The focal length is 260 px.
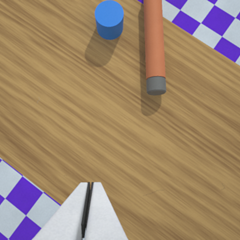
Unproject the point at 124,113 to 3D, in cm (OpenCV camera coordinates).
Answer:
(0.4, -0.6, 24.4)

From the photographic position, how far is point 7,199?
0.755 feet

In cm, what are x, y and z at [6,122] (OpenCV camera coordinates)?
(-10.6, 0.3, 24.1)

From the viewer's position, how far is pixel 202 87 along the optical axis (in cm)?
24.8

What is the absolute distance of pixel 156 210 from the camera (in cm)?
22.9

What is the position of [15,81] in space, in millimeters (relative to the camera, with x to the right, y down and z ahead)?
(-100, -37, 248)

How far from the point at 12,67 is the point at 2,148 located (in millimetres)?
79

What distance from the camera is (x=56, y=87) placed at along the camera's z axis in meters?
0.25

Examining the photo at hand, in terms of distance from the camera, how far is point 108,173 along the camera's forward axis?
9.23 inches

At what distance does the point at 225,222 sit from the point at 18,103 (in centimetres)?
21.5

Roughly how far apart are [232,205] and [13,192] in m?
0.19

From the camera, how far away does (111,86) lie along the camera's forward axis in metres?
0.25

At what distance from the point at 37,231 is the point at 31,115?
103 millimetres

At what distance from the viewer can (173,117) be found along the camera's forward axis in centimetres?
24.3

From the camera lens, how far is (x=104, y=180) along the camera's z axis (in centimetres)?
23.3

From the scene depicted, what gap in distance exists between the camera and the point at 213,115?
9.61 inches
